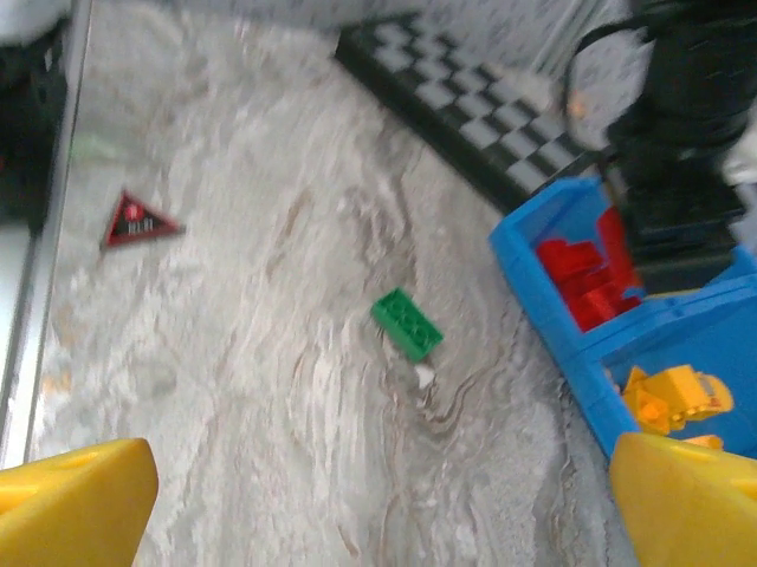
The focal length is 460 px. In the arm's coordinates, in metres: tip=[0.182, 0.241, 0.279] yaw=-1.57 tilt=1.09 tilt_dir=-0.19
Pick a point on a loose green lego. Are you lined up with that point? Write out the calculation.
Loose green lego: pixel (407, 324)
Where the gripper would land if lowered vertically: (247, 563)
Error right in the image ≈ 0.111 m
Error up in the image ≈ 0.188 m
Image right, in the arm's axes = (cos(yaw), sin(yaw)) = (cos(-1.57), sin(-1.57)) = (0.001, -1.000)
Image up, in the arm's axes = (-sin(yaw), cos(yaw)) = (1.000, 0.001)
Move = error right * image right + error up * image up = 0.111 * (0.001, -1.000) + 0.188 * (1.000, 0.001) = (0.188, -0.111) m
Target = tip + move = (0.182, 0.241) + (0.188, -0.111) = (0.370, 0.130) m
Distance to move = sqrt(0.188^2 + (-0.111)^2) = 0.218 m
Lined up (within 0.02 m)? 0.218 >= 0.02, so no
